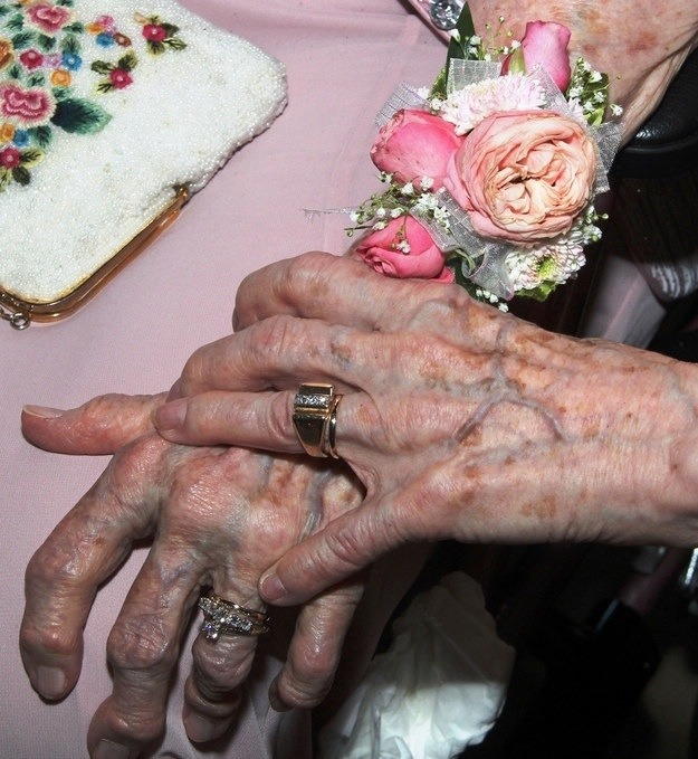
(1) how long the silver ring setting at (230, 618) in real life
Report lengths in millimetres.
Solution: It's 21 mm long.
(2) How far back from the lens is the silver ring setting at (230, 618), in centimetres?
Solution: It's about 39.3 cm away.
